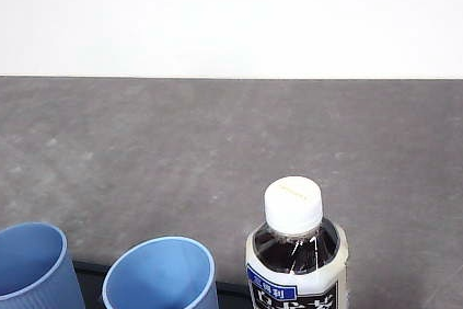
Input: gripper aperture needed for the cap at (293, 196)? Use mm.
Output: 29 millimetres
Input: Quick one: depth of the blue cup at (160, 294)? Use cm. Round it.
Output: 41 centimetres
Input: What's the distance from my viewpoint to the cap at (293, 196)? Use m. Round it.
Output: 0.26 metres
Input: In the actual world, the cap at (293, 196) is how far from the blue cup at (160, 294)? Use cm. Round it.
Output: 19 centimetres
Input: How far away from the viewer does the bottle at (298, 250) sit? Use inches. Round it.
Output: 11 inches
